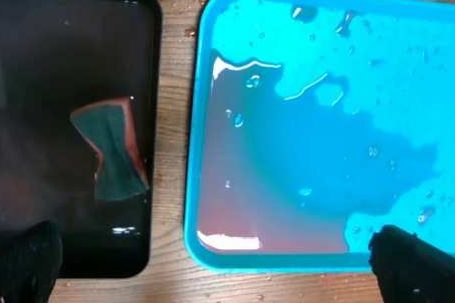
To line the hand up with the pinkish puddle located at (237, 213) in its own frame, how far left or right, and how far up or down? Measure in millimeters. Right by 21 mm / down by 173 mm
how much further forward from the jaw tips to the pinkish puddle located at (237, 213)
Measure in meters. 0.207 m
